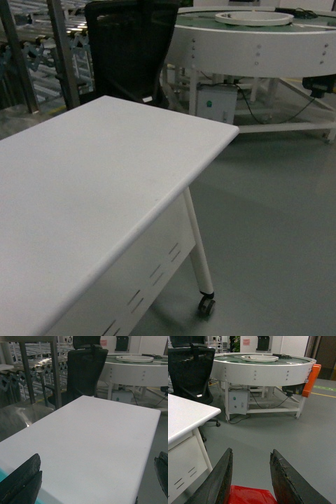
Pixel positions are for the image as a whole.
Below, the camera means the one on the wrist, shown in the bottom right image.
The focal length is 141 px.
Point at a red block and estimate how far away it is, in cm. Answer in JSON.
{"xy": [250, 495], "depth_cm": 8.6}
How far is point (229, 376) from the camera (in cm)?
173.6
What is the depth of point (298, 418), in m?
2.270
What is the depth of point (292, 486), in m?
0.066
